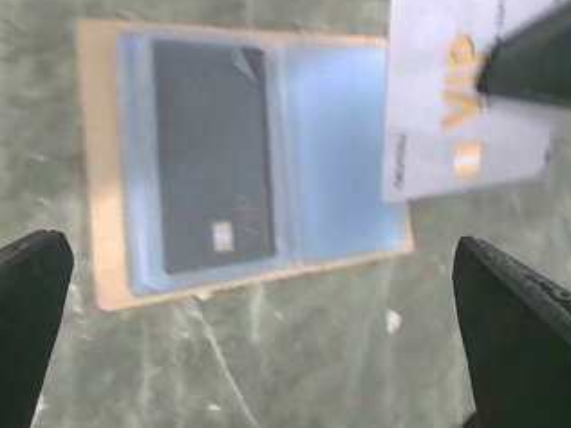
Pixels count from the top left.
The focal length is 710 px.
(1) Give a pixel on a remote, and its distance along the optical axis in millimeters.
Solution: No remote in this image
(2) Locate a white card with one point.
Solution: (470, 65)
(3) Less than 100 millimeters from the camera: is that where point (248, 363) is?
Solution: No
